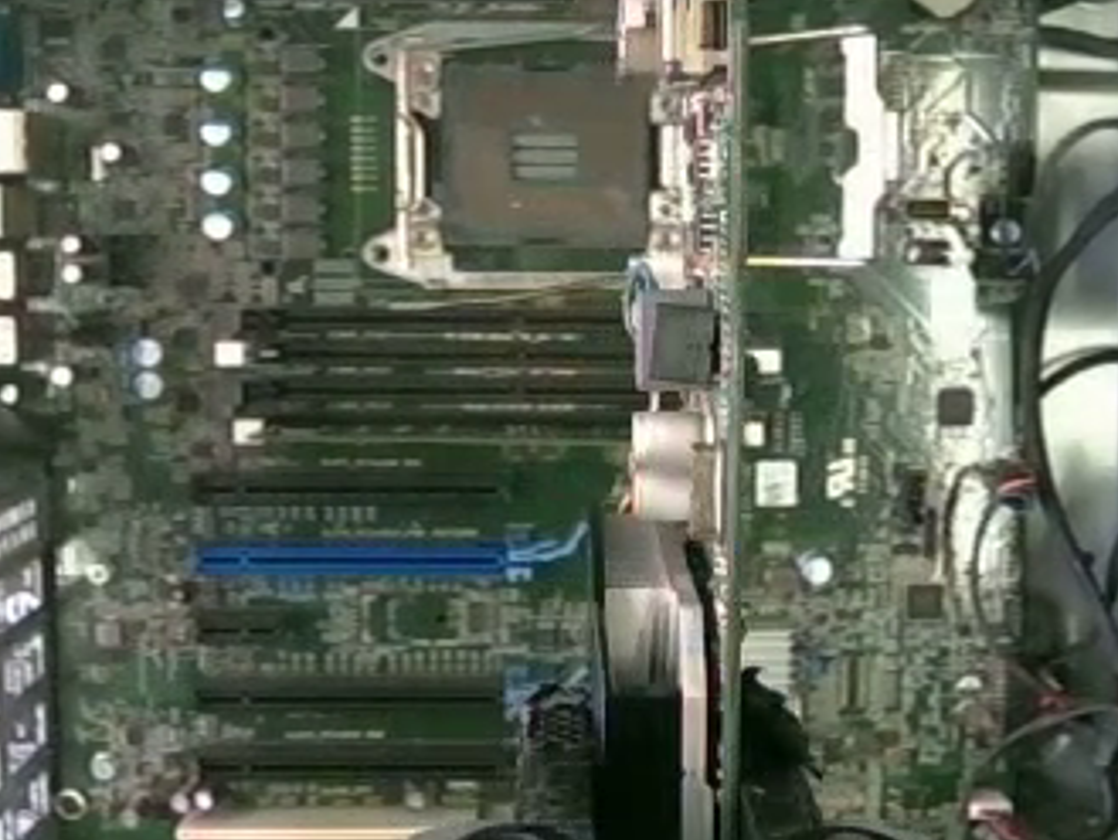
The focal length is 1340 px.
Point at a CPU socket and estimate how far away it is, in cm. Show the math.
Pixel: (525, 144)
Opposite edges: (395, 156), (657, 156)
Size in the image = 657 - 395 = 262 px
Actual size ≈ 7.4 cm
Depth = focal length × actual size / size in the image = 1340 × 7.4 / 262 = 37.8 cm
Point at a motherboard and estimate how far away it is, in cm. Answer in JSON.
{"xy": [327, 219], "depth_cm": 38.2}
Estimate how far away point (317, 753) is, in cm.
39.3
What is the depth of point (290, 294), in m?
0.38
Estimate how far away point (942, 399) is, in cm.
39.3
